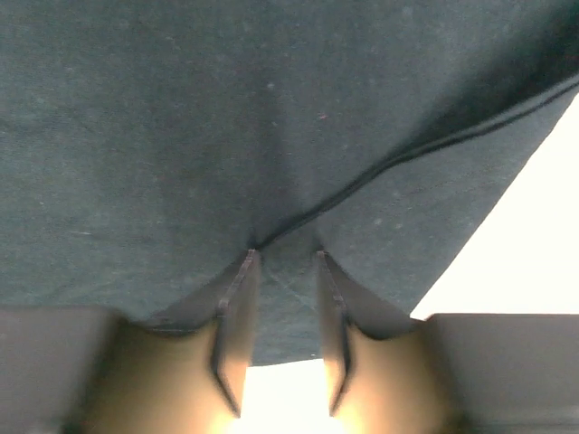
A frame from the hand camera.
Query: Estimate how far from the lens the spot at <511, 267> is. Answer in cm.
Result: roughly 18.1 cm
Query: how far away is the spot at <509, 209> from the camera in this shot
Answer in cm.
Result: roughly 16.1 cm
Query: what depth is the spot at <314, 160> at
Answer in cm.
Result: roughly 13.3 cm
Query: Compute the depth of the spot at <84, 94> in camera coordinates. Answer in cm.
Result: roughly 11.1 cm
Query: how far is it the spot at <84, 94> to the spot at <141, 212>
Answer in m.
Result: roughly 0.044 m
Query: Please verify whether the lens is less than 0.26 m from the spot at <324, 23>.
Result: yes
